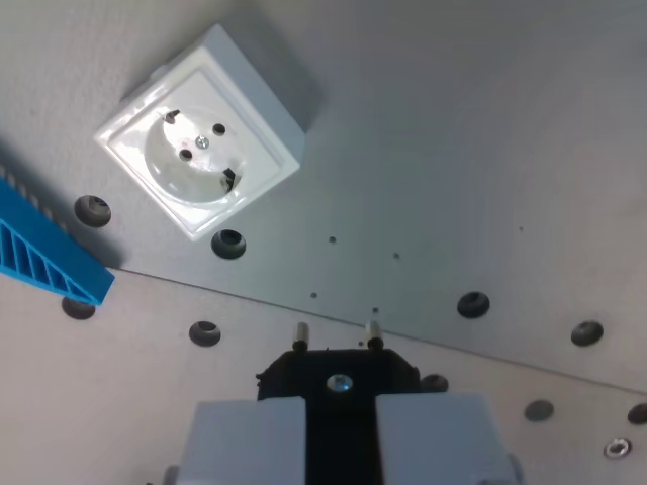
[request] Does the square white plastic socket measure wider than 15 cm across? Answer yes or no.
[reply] No
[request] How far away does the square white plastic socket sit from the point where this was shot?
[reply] 26.4 cm
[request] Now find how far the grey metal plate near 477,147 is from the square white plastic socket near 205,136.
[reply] 12.9 cm
